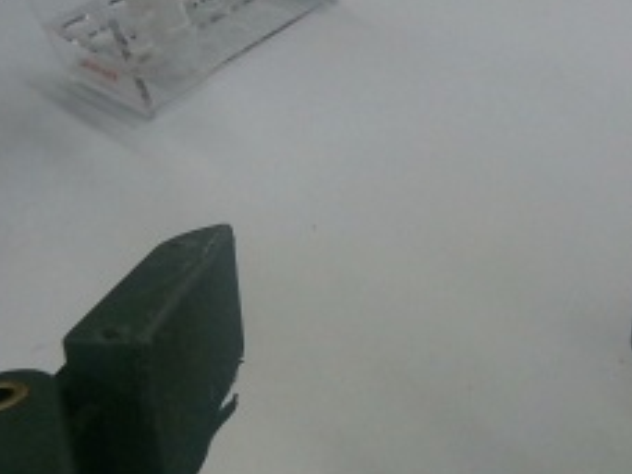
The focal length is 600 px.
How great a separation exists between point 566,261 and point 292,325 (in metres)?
0.107

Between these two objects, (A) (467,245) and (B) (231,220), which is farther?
(B) (231,220)

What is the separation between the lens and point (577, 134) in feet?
0.890

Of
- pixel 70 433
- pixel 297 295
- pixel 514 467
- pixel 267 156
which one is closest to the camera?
pixel 70 433

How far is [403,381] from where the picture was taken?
19.8 centimetres

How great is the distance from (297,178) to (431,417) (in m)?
0.133

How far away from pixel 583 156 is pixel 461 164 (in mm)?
55

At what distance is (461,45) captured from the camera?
341 mm

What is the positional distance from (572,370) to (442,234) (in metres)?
0.077

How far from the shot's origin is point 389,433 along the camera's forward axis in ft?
0.608

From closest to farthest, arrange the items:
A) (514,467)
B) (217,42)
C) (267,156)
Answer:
(514,467) < (267,156) < (217,42)

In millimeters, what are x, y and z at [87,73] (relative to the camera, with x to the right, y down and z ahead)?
(-123, -89, 353)

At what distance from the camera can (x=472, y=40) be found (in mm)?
344

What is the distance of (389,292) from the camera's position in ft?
0.738

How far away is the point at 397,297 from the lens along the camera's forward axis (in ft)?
0.731

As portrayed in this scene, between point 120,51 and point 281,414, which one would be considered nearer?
point 281,414

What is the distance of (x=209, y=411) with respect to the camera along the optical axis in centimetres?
8.7

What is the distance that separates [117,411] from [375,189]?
20.5 cm

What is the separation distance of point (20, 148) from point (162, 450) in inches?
11.76

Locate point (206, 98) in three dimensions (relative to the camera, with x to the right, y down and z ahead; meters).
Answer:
(-0.057, -0.074, 0.340)

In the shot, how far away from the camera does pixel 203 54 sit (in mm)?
353

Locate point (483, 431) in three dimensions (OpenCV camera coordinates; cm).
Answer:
(5.2, 6.0, 18.0)

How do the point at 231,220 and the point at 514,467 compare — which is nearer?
the point at 514,467
